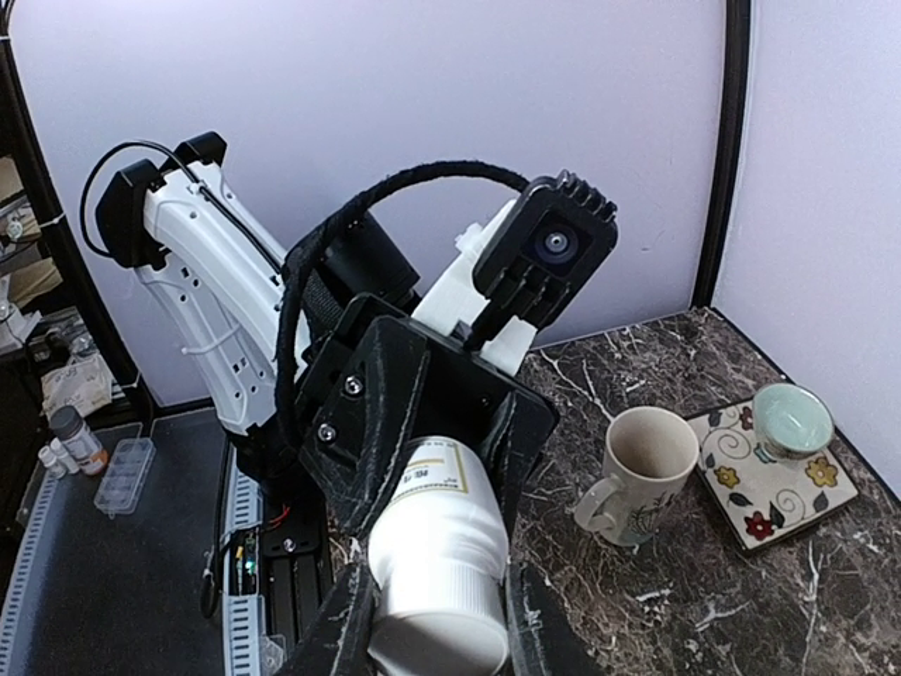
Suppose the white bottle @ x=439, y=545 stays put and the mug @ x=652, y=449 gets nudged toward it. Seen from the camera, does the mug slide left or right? left
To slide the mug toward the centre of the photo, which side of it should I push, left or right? right
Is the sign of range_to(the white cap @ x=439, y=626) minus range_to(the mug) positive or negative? negative
